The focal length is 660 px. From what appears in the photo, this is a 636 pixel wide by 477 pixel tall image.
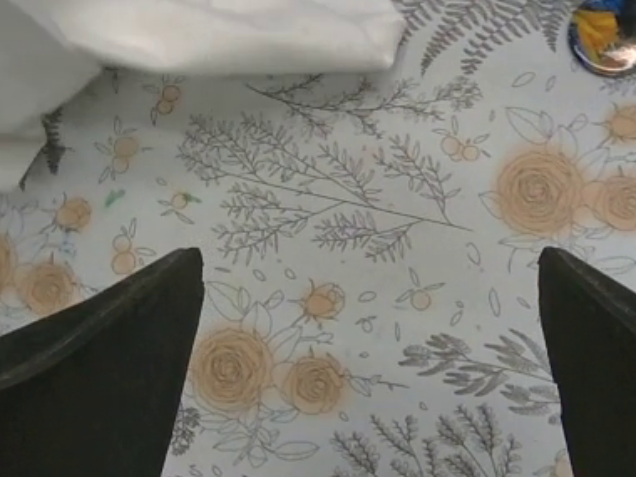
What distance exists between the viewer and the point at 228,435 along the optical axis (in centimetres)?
32.5

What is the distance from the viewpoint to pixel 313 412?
319mm

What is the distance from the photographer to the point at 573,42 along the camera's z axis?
31.0 cm

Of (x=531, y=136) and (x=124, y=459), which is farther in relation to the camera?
(x=531, y=136)

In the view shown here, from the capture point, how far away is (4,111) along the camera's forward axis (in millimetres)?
307

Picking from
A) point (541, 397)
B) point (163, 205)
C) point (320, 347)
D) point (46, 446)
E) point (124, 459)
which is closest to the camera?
point (46, 446)

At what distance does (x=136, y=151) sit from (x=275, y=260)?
3.75 inches

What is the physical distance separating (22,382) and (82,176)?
0.958 feet

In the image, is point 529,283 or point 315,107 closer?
point 529,283

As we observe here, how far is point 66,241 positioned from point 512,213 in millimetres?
228

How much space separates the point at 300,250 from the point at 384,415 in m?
0.09

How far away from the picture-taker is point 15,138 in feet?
1.13

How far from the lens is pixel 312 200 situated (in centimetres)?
33.0

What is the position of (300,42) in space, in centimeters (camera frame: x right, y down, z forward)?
(-0.8, -9.3, 30.6)

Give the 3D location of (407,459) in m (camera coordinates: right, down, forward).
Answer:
(0.042, 0.101, 0.308)

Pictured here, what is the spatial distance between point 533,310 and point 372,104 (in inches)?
5.03

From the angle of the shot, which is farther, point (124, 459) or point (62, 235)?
point (62, 235)

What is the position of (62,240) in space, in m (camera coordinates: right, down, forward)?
(-0.131, 0.000, 0.352)

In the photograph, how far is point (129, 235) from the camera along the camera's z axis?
0.35m

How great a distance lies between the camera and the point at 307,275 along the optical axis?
327mm

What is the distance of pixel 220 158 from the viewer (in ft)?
1.12

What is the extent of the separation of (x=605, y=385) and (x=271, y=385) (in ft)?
0.77

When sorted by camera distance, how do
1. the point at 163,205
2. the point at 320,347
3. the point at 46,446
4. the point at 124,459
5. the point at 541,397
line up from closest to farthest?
the point at 46,446, the point at 124,459, the point at 541,397, the point at 320,347, the point at 163,205
